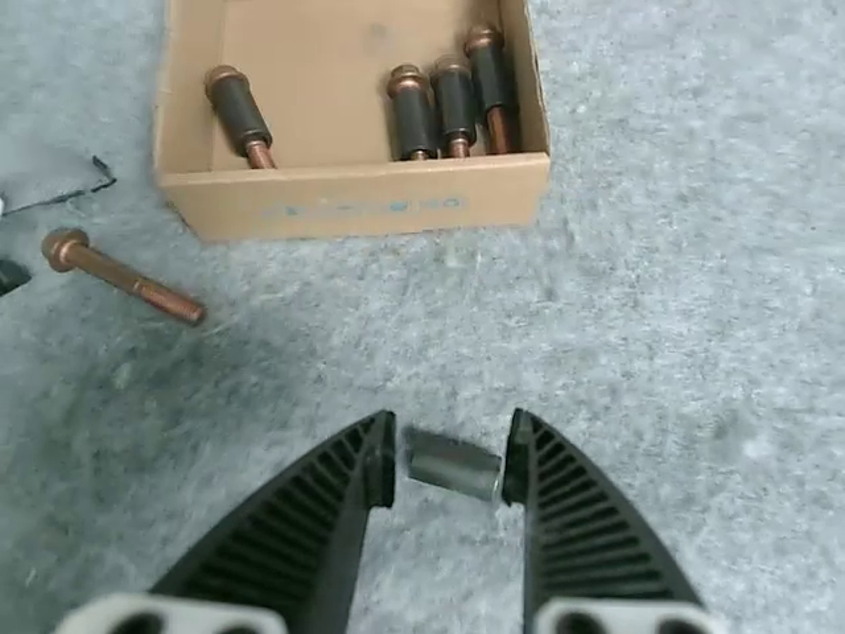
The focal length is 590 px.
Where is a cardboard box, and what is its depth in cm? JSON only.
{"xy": [318, 58], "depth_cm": 30.7}
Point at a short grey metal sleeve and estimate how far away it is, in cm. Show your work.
Pixel: (441, 461)
Endpoints: (446, 487), (459, 442)
Span in pixels = √((459 − 446)² + (487 − 442)²) = 47 px
True span ≈ 1.8 cm
Distance from the camera = focal length × true span ÷ span in pixels = 590 × 1.8 ÷ 47 = 22.6 cm
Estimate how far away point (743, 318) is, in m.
0.26
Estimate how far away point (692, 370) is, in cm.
25.4
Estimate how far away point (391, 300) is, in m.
0.26
